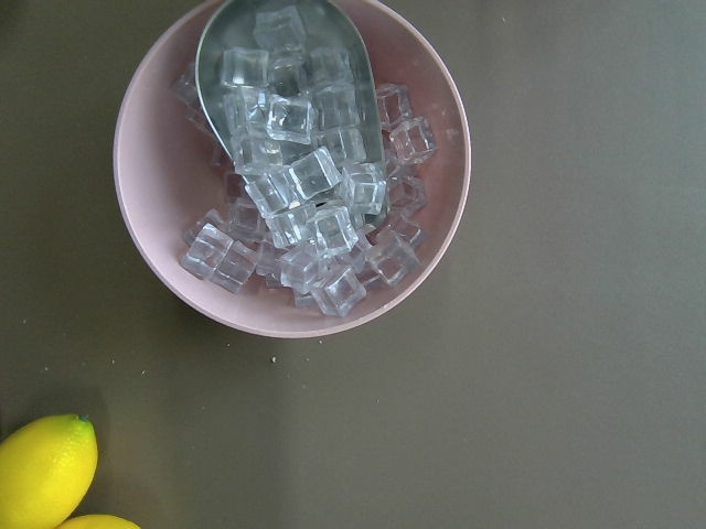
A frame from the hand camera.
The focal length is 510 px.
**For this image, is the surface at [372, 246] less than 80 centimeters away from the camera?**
yes

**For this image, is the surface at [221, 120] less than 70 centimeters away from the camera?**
yes

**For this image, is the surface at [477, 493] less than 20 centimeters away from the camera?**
no

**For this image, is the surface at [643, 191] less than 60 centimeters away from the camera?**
yes

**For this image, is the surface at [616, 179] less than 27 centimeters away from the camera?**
no

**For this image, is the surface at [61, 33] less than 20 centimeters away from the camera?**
no

